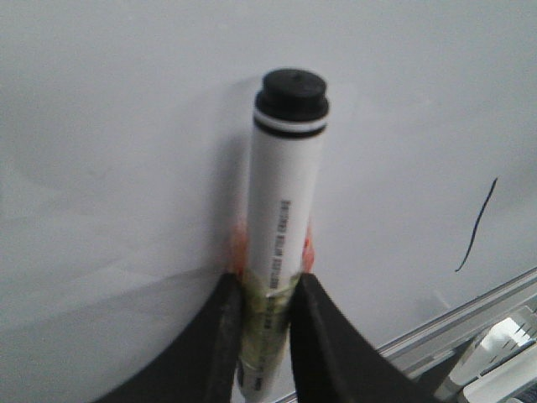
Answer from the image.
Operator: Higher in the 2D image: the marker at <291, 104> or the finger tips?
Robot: The marker at <291, 104>.
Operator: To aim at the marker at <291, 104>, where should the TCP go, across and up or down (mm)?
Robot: 4 millimetres to the right, 59 millimetres up.
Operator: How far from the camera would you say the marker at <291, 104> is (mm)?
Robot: Approx. 76 millimetres.
